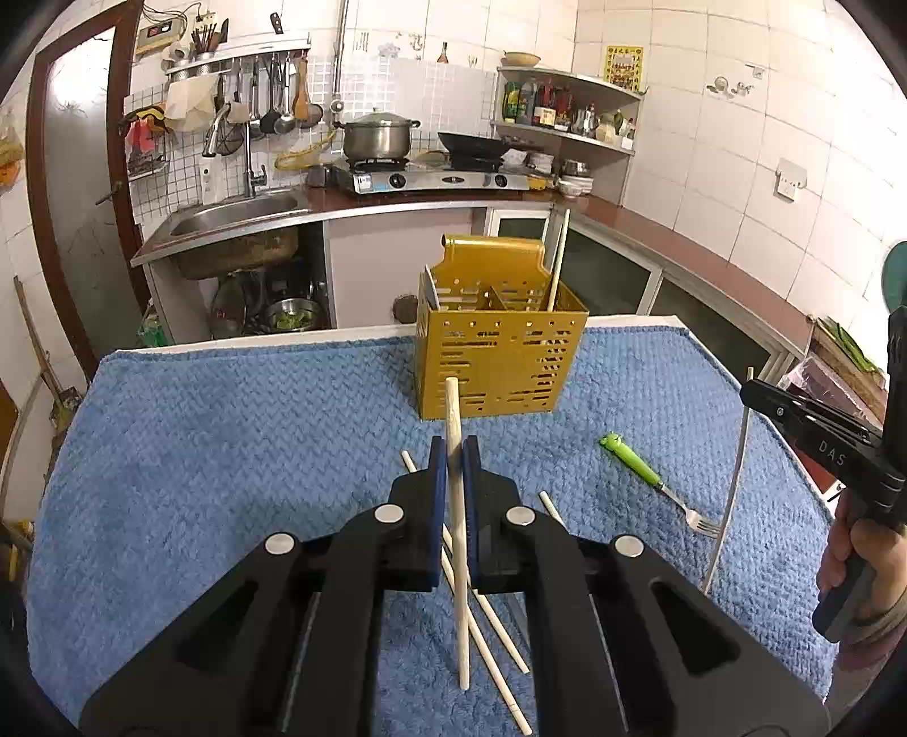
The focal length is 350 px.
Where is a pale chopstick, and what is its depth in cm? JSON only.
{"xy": [404, 454], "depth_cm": 31.8}
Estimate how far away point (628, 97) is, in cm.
121.8
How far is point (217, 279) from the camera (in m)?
1.32
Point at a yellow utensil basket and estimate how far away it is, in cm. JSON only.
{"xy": [492, 336], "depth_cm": 30.6}
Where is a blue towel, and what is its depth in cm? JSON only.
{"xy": [187, 456], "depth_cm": 27.1}
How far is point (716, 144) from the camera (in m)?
0.99
